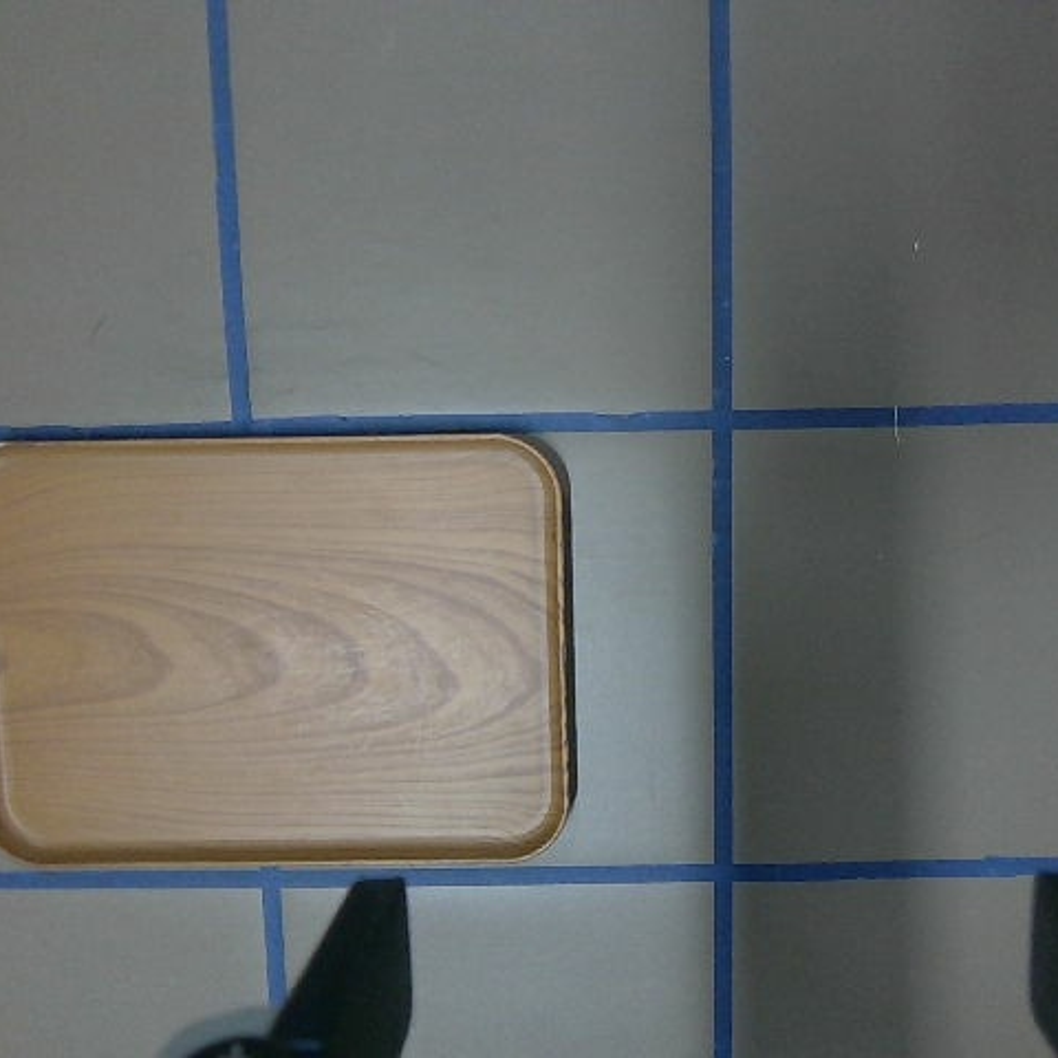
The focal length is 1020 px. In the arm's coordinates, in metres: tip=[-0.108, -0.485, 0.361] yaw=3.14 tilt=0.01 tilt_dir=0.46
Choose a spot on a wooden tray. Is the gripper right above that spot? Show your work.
Wooden tray: pixel (247, 651)
Going straight down, the gripper lands at: (668, 564)
Gap right in the image ≈ -0.218 m
Gap up in the image ≈ -0.042 m
Image right, in the arm's axes = (cos(yaw), sin(yaw)) = (cos(3.14), sin(3.14)) = (-1.000, 0.002)
Image up, in the arm's axes = (-sin(yaw), cos(yaw)) = (-0.002, -1.000)
Move = gap right · image right + gap up · image up = -0.218 · (-1.000, 0.002) + (-0.042) · (-0.002, -1.000) = (0.218, 0.042) m
Goal = tip + move = (-0.108, -0.485) + (0.218, 0.042) = (0.110, -0.443) m
Length of the move = √(0.218² + 0.042²) = 0.222 m
Lined up (within 0.02 m)? 0.222 ≥ 0.02, so no
